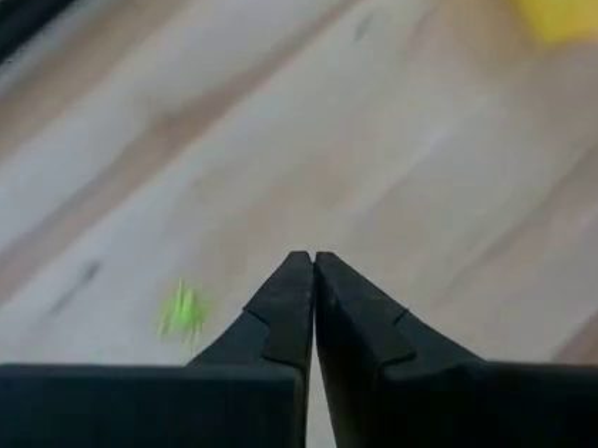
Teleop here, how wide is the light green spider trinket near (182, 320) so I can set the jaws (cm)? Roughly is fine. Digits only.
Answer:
2
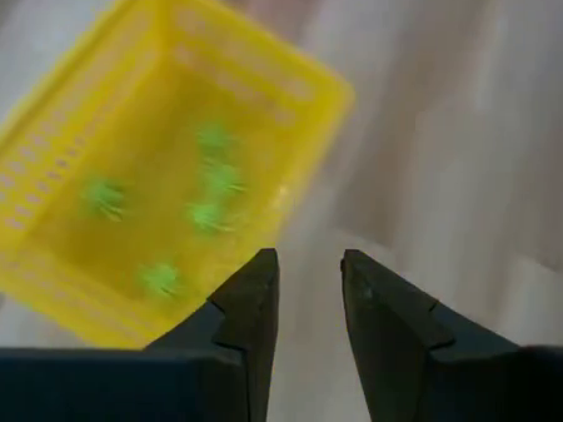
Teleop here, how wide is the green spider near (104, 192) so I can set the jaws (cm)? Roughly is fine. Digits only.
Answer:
2
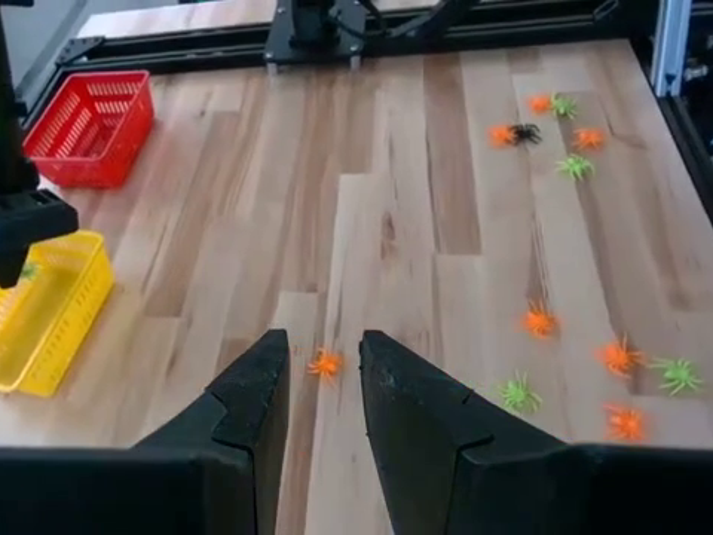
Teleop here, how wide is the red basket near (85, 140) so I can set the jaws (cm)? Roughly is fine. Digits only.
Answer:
13
